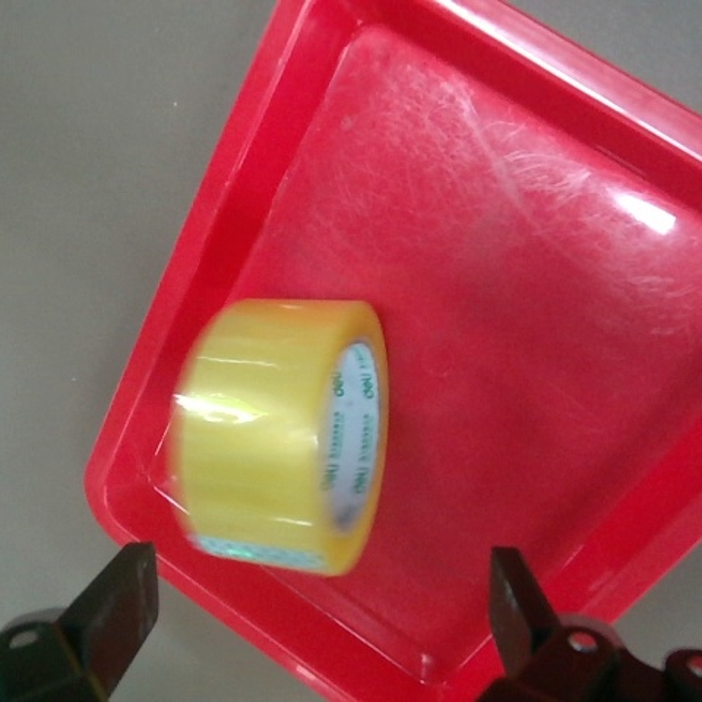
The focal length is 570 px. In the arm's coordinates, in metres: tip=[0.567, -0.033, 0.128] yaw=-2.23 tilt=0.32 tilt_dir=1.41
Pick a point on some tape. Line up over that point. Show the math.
Tape: pixel (280, 423)
Where the gripper would land: (414, 407)
Error right in the picture ≈ -0.026 m
Error up in the picture ≈ 0.028 m, ignoring height (the point only appears below the landing spot because of the viewpoint)
Picture right, in the arm's axes = (cos(yaw), sin(yaw)) = (cos(-2.23), sin(-2.23)) = (-0.612, -0.790)
Picture up, in the arm's axes = (-sin(yaw), cos(yaw)) = (0.790, -0.612)
Move = error right · picture right + error up · picture up = -0.026 · (-0.612, -0.790) + 0.028 · (0.790, -0.612) = (0.038, 0.003) m
Goal = tip + move = (0.567, -0.033) + (0.038, 0.003) = (0.605, -0.030) m
Length of the move = √(0.038² + 0.003²) = 0.038 m
Lined up before the move (within 0.02 m)? 0.038 ≥ 0.02, so no
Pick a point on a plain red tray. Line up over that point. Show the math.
Plain red tray: pixel (594, 277)
Where the gripper would land: (414, 407)
Error right in the picture ≈ 0.078 m
Error up in the picture ≈ 0.067 m
Picture right, in the arm's axes = (cos(yaw), sin(yaw)) = (cos(-2.23), sin(-2.23)) = (-0.612, -0.790)
Picture up, in the arm's axes = (-sin(yaw), cos(yaw)) = (0.790, -0.612)
Move = error right · picture right + error up · picture up = 0.078 · (-0.612, -0.790) + 0.067 · (0.790, -0.612) = (0.005, -0.103) m
Goal = tip + move = (0.567, -0.033) + (0.005, -0.103) = (0.572, -0.136) m
Length of the move = √(0.005² + (-0.103)²) = 0.103 m
Lined up before the move (within 0.02 m)? 0.103 ≥ 0.02, so no
